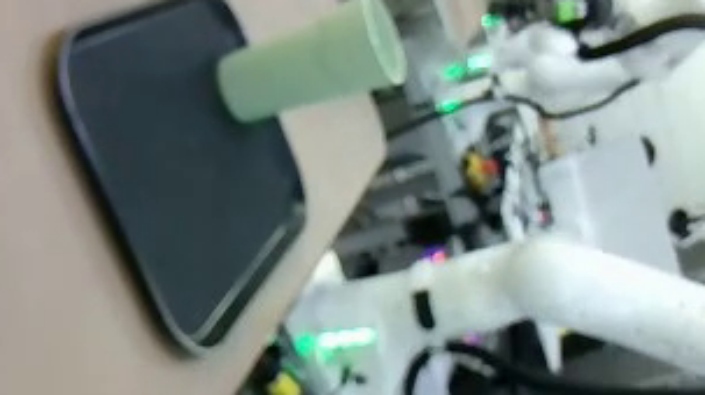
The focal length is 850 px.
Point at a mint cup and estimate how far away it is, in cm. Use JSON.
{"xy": [343, 54], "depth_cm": 73.8}
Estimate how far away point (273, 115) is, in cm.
81.0
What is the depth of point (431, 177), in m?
2.929
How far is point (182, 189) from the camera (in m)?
0.681
